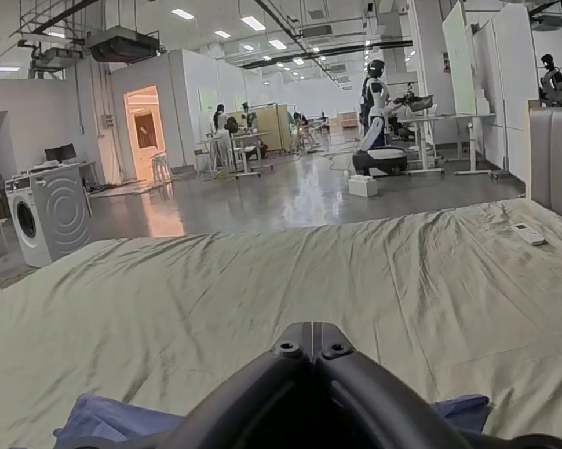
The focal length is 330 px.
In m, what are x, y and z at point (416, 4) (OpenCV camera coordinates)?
(2.434, -4.000, 4.738)

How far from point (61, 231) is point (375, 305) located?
2801mm

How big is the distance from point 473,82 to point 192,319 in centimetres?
388.8

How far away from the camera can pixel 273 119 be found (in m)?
7.272

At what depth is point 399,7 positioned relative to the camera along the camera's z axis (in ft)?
19.670

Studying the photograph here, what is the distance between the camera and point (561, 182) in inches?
30.47

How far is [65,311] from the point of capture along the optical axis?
80.2cm

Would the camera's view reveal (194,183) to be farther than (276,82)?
No

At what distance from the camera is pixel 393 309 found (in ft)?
2.076

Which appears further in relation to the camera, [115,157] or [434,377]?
[115,157]

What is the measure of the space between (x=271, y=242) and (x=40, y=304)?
803mm

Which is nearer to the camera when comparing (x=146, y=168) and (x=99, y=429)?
(x=99, y=429)

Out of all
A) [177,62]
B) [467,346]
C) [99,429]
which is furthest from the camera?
[177,62]

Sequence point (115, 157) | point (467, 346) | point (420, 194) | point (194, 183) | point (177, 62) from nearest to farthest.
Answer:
point (467, 346) → point (420, 194) → point (194, 183) → point (177, 62) → point (115, 157)

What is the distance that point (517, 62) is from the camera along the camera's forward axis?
2.183 metres

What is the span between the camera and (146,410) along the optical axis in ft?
1.497

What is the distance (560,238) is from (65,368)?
123.5 cm

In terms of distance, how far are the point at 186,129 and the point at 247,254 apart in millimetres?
6848

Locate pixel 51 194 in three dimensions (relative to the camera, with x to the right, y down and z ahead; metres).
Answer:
(-1.970, -0.200, 2.390)

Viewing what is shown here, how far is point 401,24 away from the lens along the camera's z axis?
624.1cm

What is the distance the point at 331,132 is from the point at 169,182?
374.6 cm

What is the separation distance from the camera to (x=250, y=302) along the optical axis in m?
0.767

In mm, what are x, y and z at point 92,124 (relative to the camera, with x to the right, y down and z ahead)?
(-4587, -2248, 6860)
